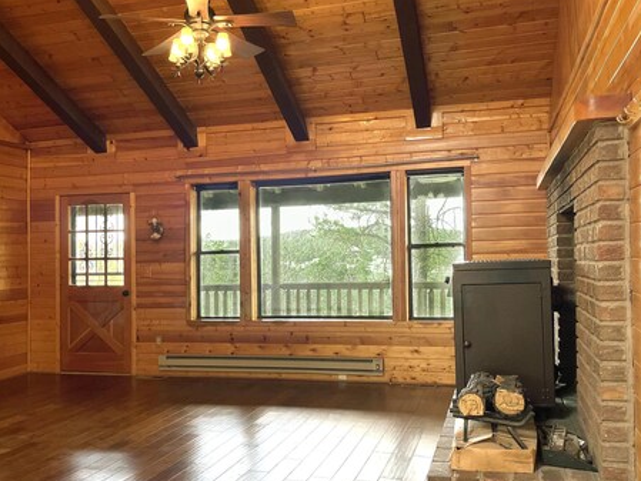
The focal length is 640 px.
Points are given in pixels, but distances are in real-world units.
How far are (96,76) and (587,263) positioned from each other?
17.7 ft

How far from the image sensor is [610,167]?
2541 millimetres

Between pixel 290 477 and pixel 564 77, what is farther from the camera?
pixel 564 77

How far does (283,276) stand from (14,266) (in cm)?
322

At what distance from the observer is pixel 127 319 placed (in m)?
7.36

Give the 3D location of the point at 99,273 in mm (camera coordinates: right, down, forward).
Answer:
(-2668, 396, 7502)

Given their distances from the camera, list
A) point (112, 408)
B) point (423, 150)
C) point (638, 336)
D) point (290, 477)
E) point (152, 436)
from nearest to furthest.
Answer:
point (638, 336), point (290, 477), point (152, 436), point (112, 408), point (423, 150)

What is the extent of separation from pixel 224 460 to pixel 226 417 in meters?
1.21

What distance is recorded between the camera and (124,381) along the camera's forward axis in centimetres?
689

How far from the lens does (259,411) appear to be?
5.47 meters

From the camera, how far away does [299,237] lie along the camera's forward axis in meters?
7.66

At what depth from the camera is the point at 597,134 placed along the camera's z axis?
8.48 ft

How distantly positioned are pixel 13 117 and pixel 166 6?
284 cm

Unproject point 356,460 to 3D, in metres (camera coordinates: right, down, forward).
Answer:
(0.23, 1.41, 4.08)

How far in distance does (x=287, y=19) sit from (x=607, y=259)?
2.48 m

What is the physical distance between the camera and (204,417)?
5217 millimetres

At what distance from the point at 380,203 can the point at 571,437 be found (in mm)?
4586

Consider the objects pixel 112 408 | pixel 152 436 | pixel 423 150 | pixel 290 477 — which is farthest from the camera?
pixel 423 150

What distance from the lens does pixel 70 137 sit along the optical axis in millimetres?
7484

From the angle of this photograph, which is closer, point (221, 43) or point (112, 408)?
point (221, 43)

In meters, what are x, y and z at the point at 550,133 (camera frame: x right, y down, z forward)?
(2.15, -1.00, 6.22)

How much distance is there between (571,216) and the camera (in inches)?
164

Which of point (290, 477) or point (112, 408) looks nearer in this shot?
point (290, 477)
